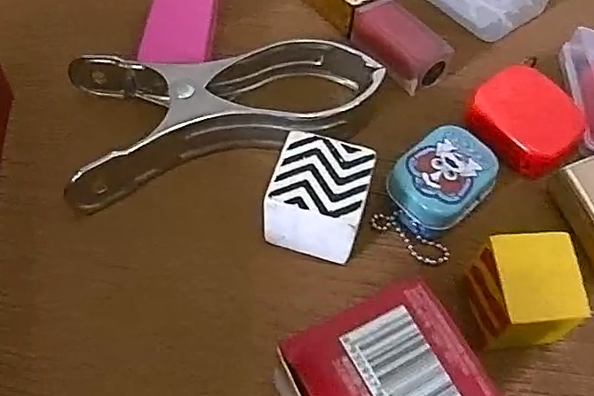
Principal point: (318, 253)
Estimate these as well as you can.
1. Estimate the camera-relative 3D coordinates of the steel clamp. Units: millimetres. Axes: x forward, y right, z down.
[183, -35, -56]
